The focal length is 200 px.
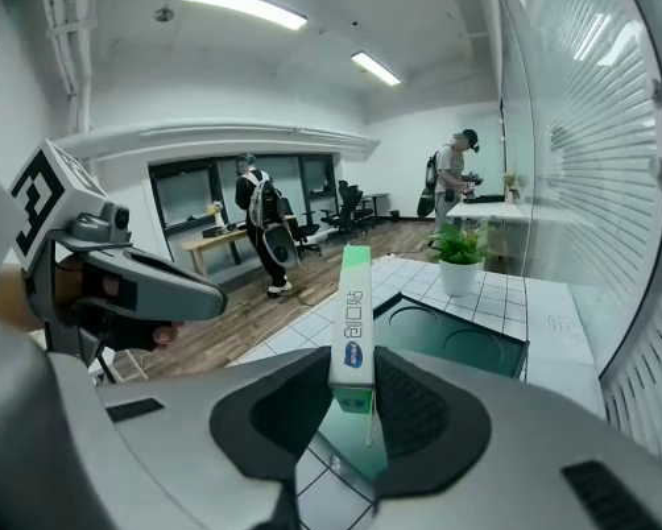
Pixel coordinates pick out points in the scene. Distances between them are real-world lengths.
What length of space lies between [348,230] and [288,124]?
205.7cm

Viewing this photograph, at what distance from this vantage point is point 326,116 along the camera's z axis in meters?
3.322

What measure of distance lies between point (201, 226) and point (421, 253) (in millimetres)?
3255

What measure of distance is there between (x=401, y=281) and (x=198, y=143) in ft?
9.583

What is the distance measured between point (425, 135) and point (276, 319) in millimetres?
4269

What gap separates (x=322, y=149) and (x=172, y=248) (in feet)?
10.136

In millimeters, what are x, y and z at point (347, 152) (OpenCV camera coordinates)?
(337, -2559, 4118)

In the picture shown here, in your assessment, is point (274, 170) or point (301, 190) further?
point (301, 190)

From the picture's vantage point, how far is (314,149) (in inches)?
134.53

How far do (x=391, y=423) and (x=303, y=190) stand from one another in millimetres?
4167

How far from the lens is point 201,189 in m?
2.661

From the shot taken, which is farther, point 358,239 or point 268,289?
point 358,239

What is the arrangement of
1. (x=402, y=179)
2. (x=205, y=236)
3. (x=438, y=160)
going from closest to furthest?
(x=438, y=160)
(x=205, y=236)
(x=402, y=179)

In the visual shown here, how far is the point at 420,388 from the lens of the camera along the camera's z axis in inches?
2.63

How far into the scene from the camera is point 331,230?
4046 mm

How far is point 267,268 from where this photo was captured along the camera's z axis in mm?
2174

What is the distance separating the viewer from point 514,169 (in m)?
1.415

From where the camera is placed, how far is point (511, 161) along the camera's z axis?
1.686m

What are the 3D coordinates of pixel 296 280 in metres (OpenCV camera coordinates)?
(-0.448, 0.196, 2.561)

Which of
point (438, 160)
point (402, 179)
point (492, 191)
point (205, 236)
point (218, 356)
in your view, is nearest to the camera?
point (218, 356)

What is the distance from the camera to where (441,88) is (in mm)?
2733

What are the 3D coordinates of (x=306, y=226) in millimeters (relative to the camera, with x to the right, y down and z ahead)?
(-416, -650, 3319)

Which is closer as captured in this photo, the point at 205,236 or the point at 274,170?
the point at 205,236
